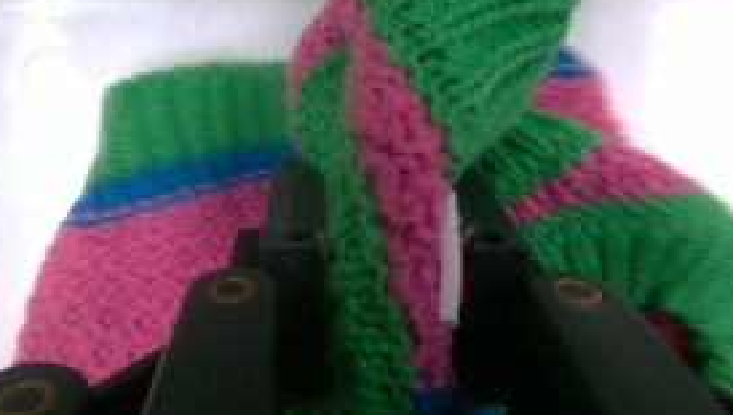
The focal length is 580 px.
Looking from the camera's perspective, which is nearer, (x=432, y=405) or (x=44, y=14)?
(x=432, y=405)

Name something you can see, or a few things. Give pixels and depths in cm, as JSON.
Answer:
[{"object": "knitted sock", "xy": [415, 186], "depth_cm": 7.9}]

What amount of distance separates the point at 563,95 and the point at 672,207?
25 mm

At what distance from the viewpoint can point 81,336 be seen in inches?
3.33

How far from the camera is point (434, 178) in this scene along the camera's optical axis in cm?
8.0

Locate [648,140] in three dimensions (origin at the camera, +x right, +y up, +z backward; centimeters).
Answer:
(6.0, 1.5, -12.9)

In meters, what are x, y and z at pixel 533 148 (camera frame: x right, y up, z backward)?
(0.027, 0.010, -0.099)

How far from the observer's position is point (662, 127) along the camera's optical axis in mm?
130

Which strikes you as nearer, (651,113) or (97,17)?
(97,17)

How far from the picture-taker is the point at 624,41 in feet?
0.414

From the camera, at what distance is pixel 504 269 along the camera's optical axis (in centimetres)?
7.7

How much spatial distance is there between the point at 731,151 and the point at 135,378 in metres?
0.130

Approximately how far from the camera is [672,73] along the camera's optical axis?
129mm

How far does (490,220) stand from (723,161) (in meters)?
0.080

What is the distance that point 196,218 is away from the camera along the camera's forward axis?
9.0 centimetres

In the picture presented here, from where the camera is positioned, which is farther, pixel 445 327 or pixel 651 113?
pixel 651 113

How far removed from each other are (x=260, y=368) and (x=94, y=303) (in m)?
0.040

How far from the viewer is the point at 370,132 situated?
0.261 ft
